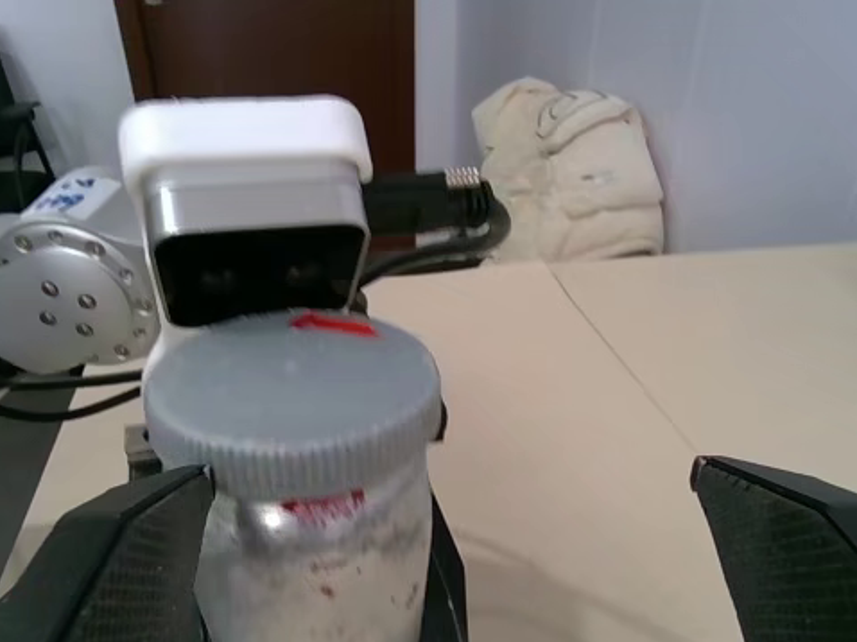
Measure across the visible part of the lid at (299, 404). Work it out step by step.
Physical size ≈ 4.6 cm
Edges: (146, 412), (440, 397)
Size in the image = √((440 - 146)² + (412 - 397)²) = 294 px
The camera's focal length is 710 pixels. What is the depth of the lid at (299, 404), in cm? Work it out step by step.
Depth = focal length × physical size / size in the image = 710 × 4.6 / 294 = 11.1 cm
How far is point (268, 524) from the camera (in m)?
0.106
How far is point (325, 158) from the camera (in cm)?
12.8
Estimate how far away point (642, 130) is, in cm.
117.6
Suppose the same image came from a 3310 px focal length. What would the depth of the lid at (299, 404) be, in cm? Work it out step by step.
Depth = focal length × physical size / size in the image = 3310 × 4.6 / 294 = 51.8 cm
